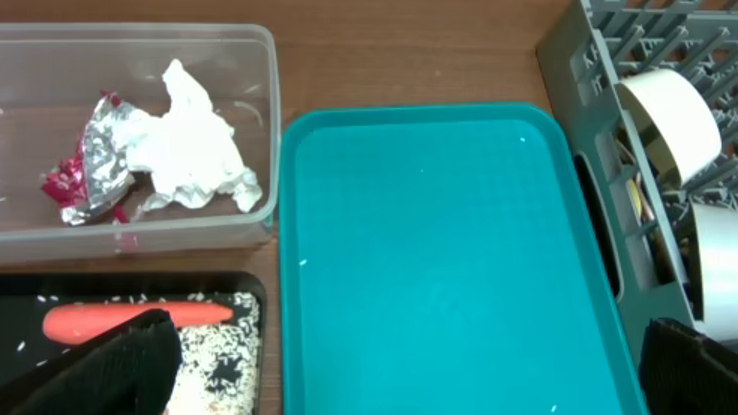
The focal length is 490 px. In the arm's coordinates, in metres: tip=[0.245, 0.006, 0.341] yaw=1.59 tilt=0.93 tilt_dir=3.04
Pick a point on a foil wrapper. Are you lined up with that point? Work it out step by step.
Foil wrapper: at (87, 170)
Where the gripper would land if it went straight down: (341, 391)
Error right in the picture ~ -0.230 m
Error up in the picture ~ 0.168 m
Picture right, in the arm's axes = (cos(yaw), sin(yaw)) = (cos(1.59), sin(1.59)) = (-0.019, 1.000)
Picture up, in the arm's axes = (-sin(yaw), cos(yaw)) = (-1.000, -0.019)
Move = error right * picture right + error up * picture up = -0.230 * (-0.019, 1.000) + 0.168 * (-1.000, -0.019) = (-0.164, -0.233) m
Goal = tip + move = (0.245, 0.006) + (-0.164, -0.233) = (0.081, -0.227) m
Distance to move = sqrt((-0.164)**2 + (-0.233)**2) = 0.285 m
Lined up (within 0.02 m)? 0.285 >= 0.02, so no
